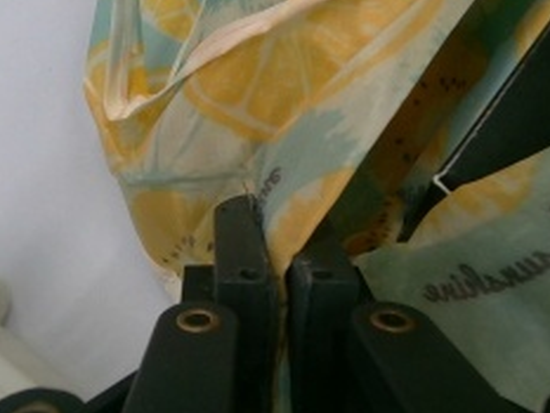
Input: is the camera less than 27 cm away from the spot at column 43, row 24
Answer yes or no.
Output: Yes.
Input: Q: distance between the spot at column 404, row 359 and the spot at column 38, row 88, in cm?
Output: ~14.2 cm
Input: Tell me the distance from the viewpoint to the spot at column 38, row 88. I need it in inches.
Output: Roughly 6.2 in.
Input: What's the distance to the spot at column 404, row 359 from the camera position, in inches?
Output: Somewhere near 2.6 in.
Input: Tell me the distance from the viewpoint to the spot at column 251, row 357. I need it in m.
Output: Approximately 0.080 m.
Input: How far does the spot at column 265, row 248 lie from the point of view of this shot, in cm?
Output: Roughly 8.9 cm.
